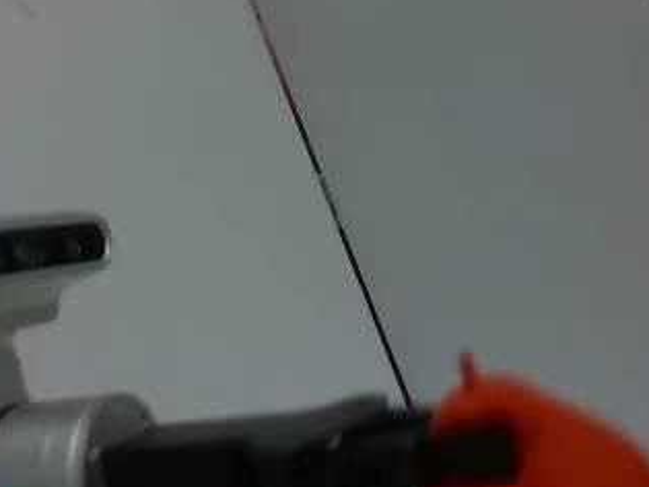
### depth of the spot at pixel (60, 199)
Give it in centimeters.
88.5 centimeters.

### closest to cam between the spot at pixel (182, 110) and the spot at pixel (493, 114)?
The spot at pixel (493, 114).

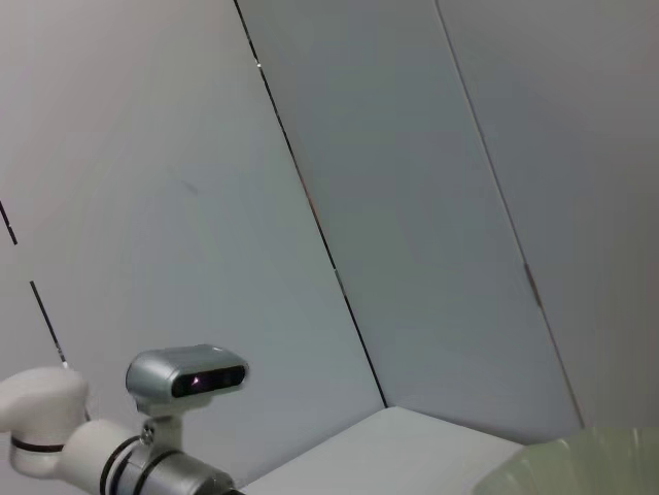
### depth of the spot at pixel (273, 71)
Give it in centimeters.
90.5 centimeters.

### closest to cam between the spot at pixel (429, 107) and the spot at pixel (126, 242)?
The spot at pixel (429, 107).

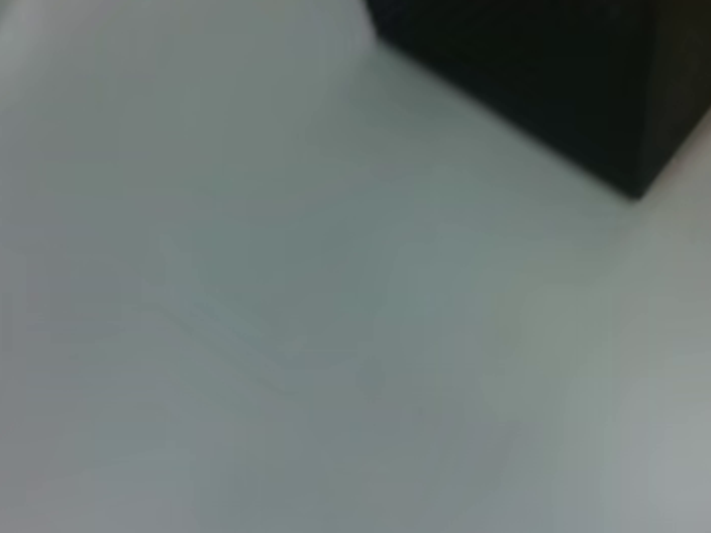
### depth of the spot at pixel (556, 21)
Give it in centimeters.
20.2 centimeters.

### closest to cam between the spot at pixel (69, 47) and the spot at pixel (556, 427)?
The spot at pixel (556, 427).

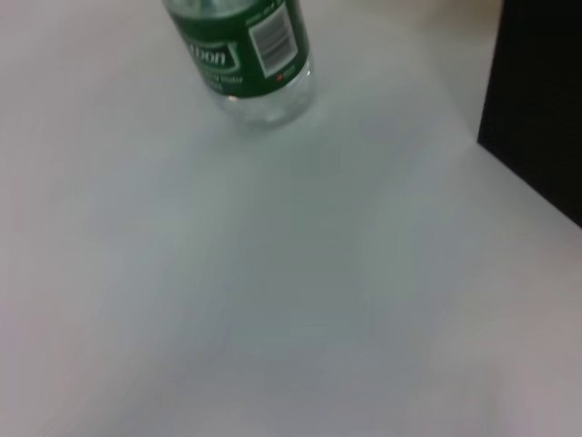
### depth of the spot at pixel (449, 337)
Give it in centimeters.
23.0 centimeters.

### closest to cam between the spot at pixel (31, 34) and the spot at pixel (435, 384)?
The spot at pixel (435, 384).

